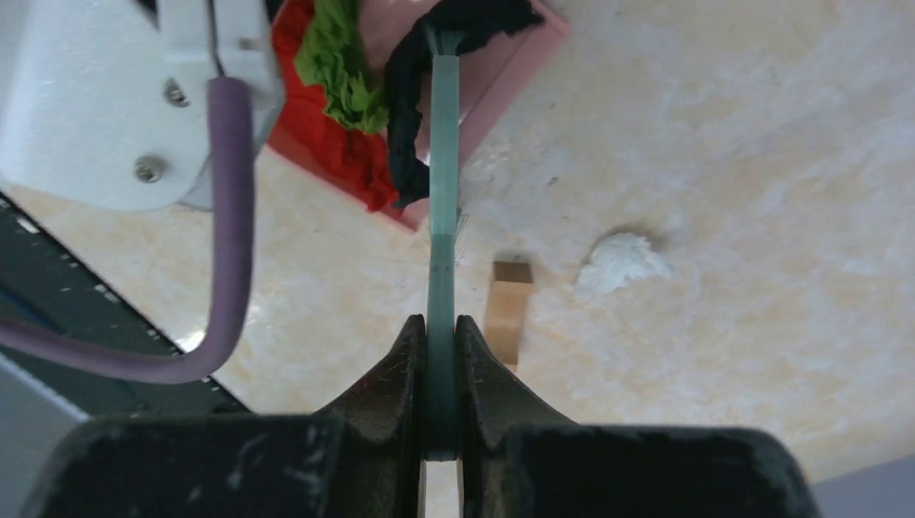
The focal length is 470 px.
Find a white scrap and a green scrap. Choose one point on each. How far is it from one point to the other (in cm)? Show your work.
White scrap: at (624, 261), depth ≈ 30.8 cm
Green scrap: at (331, 67), depth ≈ 23.1 cm
Difference across the image ≈ 19.8 cm
Depth difference = 30.8 − 23.1 = 7.7 cm
Distance = √(difference across the image² + depth difference²) = √(19.8² + 7.7²) = 21.2 cm
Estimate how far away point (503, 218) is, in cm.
29.6
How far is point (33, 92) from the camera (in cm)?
8.6
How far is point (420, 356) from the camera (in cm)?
11.7
